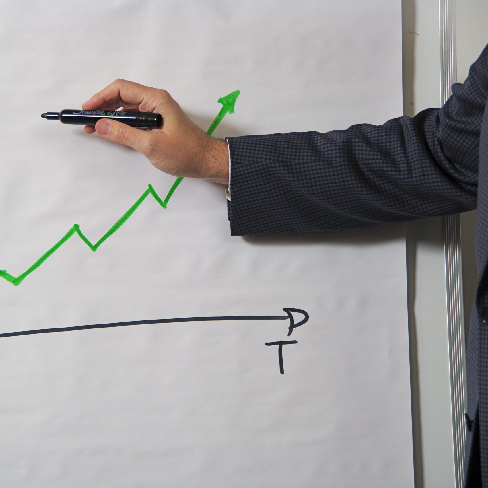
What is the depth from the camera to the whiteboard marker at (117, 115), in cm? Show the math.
Edge pixels: (41, 115), (162, 120)
Physical size across the view ~ 13.5 cm
Size in the image = sqrt((162 - 41)**2 + (120 - 115)**2) = 121 px
Focal length ~ 3350 px
Distance = focal length * physical size / size in the image = 3350 * 13.5 / 121 = 373.8 cm
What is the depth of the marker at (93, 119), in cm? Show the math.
Edge pixels: (40, 115), (162, 122)
Physical size across the view ~ 13.7 cm
Size in the image = sqrt((162 - 40)**2 + (122 - 115)**2) = 122 px
Distance = focal length * physical size / size in the image = 3350 * 13.7 / 122 = 376.2 cm
